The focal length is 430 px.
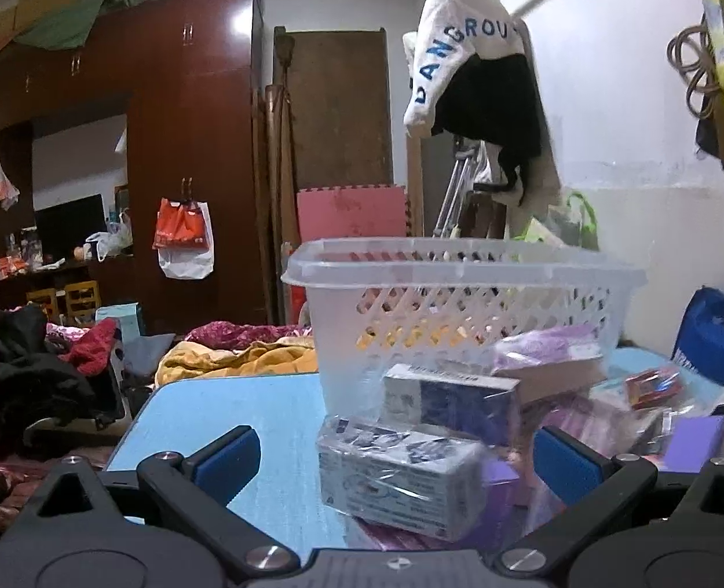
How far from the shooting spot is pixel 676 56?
0.49m

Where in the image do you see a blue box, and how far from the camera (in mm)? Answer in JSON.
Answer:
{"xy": [446, 402], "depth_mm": 215}

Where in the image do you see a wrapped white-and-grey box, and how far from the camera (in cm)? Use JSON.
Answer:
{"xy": [401, 477], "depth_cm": 14.7}

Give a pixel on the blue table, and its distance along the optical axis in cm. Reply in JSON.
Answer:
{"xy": [231, 413], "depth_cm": 34.1}

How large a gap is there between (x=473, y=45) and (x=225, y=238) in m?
1.65

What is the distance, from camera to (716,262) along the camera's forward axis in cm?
66.5

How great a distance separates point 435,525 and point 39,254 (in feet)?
10.23

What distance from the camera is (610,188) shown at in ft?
3.31

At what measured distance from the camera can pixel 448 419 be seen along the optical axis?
215 millimetres

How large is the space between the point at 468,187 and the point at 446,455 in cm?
187.7

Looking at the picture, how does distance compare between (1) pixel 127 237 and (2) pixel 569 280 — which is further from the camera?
(1) pixel 127 237

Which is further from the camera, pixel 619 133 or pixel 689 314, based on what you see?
pixel 619 133

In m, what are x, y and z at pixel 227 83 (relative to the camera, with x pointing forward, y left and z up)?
(2.148, 0.769, 1.195)

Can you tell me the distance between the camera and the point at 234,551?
0.198ft

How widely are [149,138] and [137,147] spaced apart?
0.09 metres

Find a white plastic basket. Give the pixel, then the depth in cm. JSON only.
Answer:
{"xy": [463, 291], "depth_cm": 28.0}

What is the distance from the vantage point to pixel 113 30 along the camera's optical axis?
6.376 feet

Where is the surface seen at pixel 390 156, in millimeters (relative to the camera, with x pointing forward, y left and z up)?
(2870, -186, 949)

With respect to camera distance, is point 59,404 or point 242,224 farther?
point 242,224

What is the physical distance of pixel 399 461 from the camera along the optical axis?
14.8 cm

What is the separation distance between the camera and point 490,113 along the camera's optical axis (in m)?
1.27
